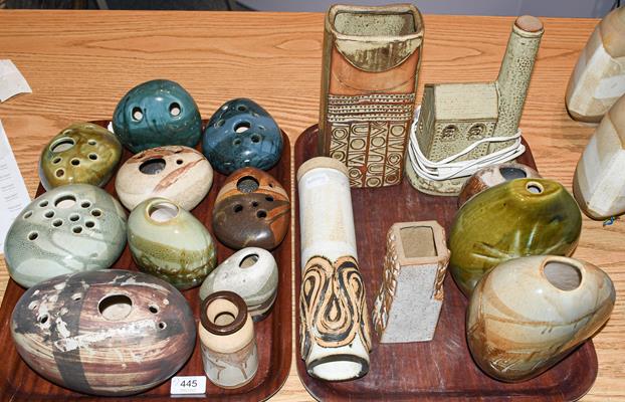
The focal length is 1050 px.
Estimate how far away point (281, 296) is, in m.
1.34
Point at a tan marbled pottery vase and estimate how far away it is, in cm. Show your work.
Pixel: (536, 314)
Edges: (470, 349), (607, 275)
Size in pixels = sqrt((607 - 470)**2 + (349 - 275)**2) = 156 px
Actual size ~ 17.4 cm
Depth = focal length * actual size / size in pixels = 1050 * 17.4 / 156 = 117.1 cm
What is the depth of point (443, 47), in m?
1.78
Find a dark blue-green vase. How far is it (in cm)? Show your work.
Pixel: (157, 117)
Edges: (113, 119), (199, 115)
Size in pixels = sqrt((199 - 113)**2 + (119 - 115)**2) = 86 px
Actual size ~ 11.9 cm
Depth = focal length * actual size / size in pixels = 1050 * 11.9 / 86 = 145.3 cm
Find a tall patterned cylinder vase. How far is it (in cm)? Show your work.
Pixel: (330, 275)
Edges: (320, 157), (340, 380)
Size in pixels = sqrt((340 - 320)**2 + (380 - 157)**2) = 224 px
Actual size ~ 27.4 cm
Depth = focal length * actual size / size in pixels = 1050 * 27.4 / 224 = 128.4 cm
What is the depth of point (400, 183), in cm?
149.2
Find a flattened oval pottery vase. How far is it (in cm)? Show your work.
Pixel: (103, 332)
Edges: (11, 328), (194, 334)
Size in pixels = sqrt((194 - 11)**2 + (334 - 328)**2) = 183 px
Actual size ~ 20.8 cm
Depth = focal length * actual size / size in pixels = 1050 * 20.8 / 183 = 119.3 cm
